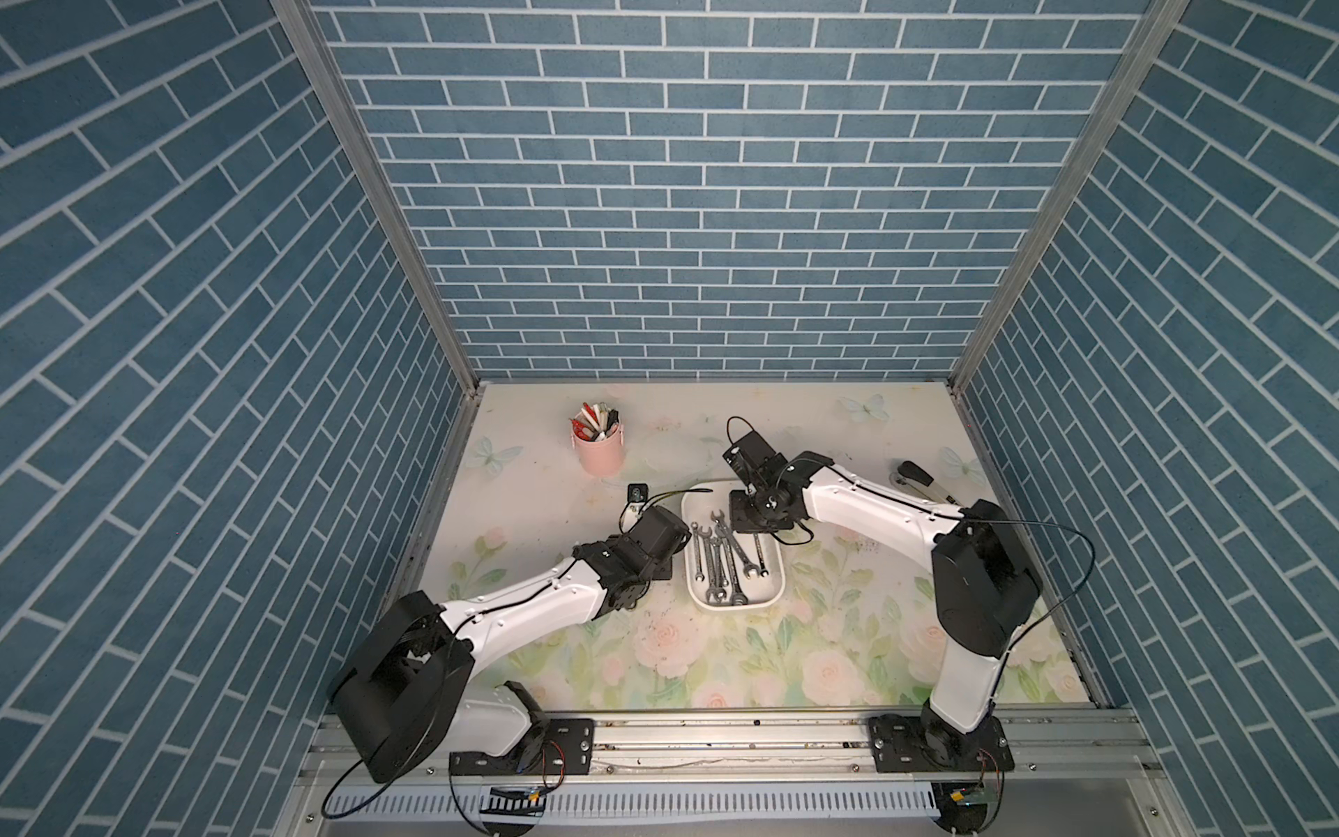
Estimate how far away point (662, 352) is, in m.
1.203
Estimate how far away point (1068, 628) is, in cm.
91.8
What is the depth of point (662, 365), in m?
1.236
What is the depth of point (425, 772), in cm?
72.9
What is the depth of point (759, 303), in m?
1.100
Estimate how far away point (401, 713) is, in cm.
41.7
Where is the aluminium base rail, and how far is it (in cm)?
(738, 741), 76.6 cm
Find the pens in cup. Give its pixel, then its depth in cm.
(597, 421), 103.2 cm
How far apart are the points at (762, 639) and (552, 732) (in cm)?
35.1
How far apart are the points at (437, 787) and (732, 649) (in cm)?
46.3
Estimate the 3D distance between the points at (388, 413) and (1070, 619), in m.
1.289
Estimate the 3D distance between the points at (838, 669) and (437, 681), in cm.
62.9
